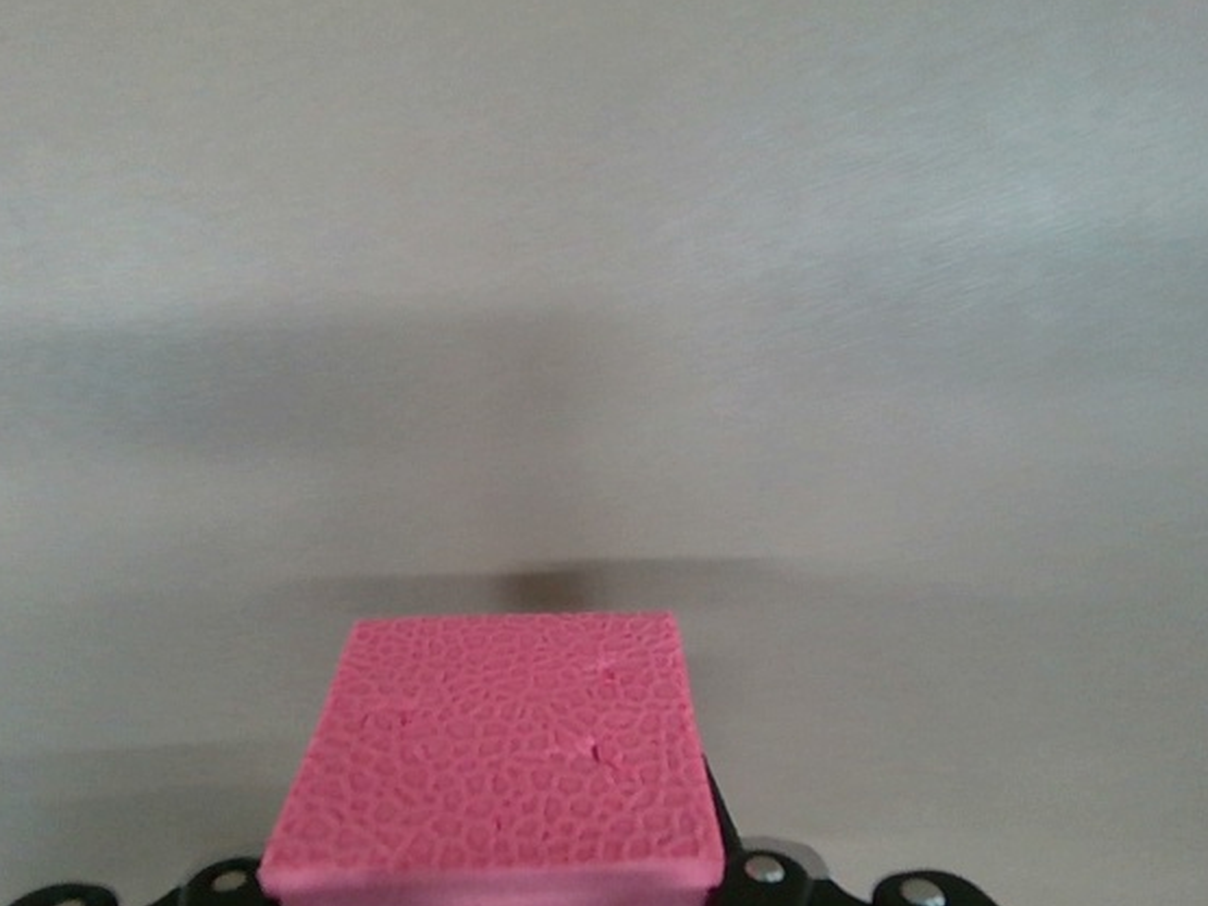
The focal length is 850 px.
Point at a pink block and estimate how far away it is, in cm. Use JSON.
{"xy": [497, 828], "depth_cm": 10.7}
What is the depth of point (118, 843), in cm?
21.5
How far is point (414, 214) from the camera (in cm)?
18.2
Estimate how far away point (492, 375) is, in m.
0.188
